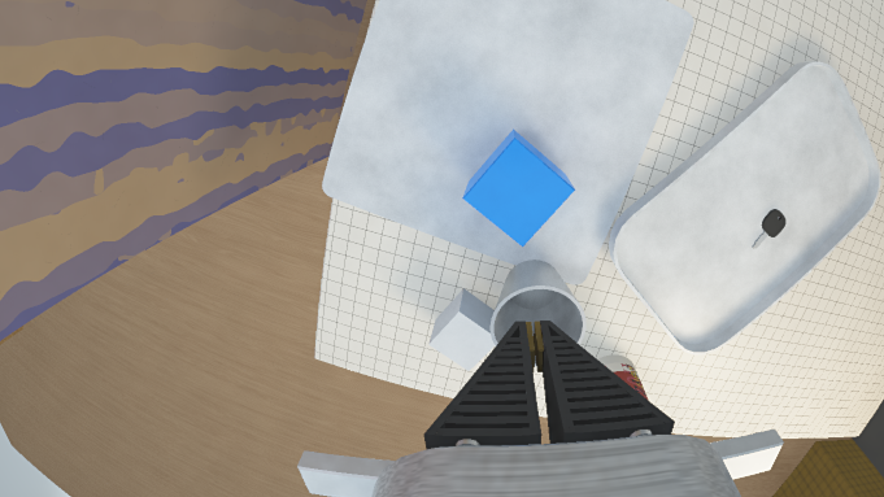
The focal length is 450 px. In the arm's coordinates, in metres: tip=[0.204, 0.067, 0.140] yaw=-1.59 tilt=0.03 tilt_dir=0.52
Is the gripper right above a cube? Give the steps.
Cube: pixel (518, 188)
Spot straight below the gripper: (517, 188)
Offset right in the image: about 0.001 m
Offset up in the image: about 0.000 m
Image right, in the arm's axes = (cos(yaw), sin(yaw)) = (cos(-1.59), sin(-1.59)) = (-0.019, -1.000)
Image up, in the arm's axes = (-sin(yaw), cos(yaw)) = (1.000, -0.019)
Move = offset right * image right + offset up * image up = 0.001 * (-0.019, -1.000) + 0.000 * (1.000, -0.019) = (0.000, -0.001) m
Goal = tip + move = (0.204, 0.067) + (0.000, -0.001) = (0.204, 0.066) m
Distance to move = sqrt(0.000^2 + (-0.001)^2) = 0.001 m
Lined up (within 0.02 m)? 0.001 < 0.02, so yes
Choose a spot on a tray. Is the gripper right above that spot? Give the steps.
Tray: pixel (731, 200)
Spot straight below the gripper: (517, 188)
Offset right in the image: about 0.214 m
Offset up in the image: about -0.029 m
Image right, in the arm's axes = (cos(yaw), sin(yaw)) = (cos(-1.59), sin(-1.59)) = (-0.019, -1.000)
Image up, in the arm's axes = (-sin(yaw), cos(yaw)) = (1.000, -0.019)
Move = offset right * image right + offset up * image up = 0.214 * (-0.019, -1.000) + (-0.029) * (1.000, -0.019) = (-0.033, -0.213) m
Goal = tip + move = (0.204, 0.067) + (-0.033, -0.213) = (0.171, -0.146) m
Distance to move = sqrt((-0.033)^2 + (-0.213)^2) = 0.216 m
Lined up (within 0.02 m)? 0.216 >= 0.02, so no
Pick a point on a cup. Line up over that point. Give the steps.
Cup: pixel (538, 301)
Spot straight below the gripper: (517, 188)
Offset right in the image: about 0.020 m
Offset up in the image: about -0.128 m
Image right, in the arm's axes = (cos(yaw), sin(yaw)) = (cos(-1.59), sin(-1.59)) = (-0.019, -1.000)
Image up, in the arm's axes = (-sin(yaw), cos(yaw)) = (1.000, -0.019)
Move = offset right * image right + offset up * image up = 0.020 * (-0.019, -1.000) + (-0.128) * (1.000, -0.019) = (-0.128, -0.018) m
Goal = tip + move = (0.204, 0.067) + (-0.128, -0.018) = (0.076, 0.049) m
Distance to move = sqrt((-0.128)^2 + (-0.018)^2) = 0.129 m
Already lined up (within 0.02 m)? 0.129 >= 0.02, so no
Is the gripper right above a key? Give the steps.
Key: pixel (771, 226)
Spot straight below the gripper: (517, 188)
Offset right in the image: about 0.266 m
Offset up in the image: about -0.057 m
Image right, in the arm's axes = (cos(yaw), sin(yaw)) = (cos(-1.59), sin(-1.59)) = (-0.019, -1.000)
Image up, in the arm's axes = (-sin(yaw), cos(yaw)) = (1.000, -0.019)
Move = offset right * image right + offset up * image up = 0.266 * (-0.019, -1.000) + (-0.057) * (1.000, -0.019) = (-0.062, -0.265) m
Goal = tip + move = (0.204, 0.067) + (-0.062, -0.265) = (0.142, -0.198) m
Distance to move = sqrt((-0.062)^2 + (-0.265)^2) = 0.272 m
Lined up (within 0.02 m)? 0.272 >= 0.02, so no
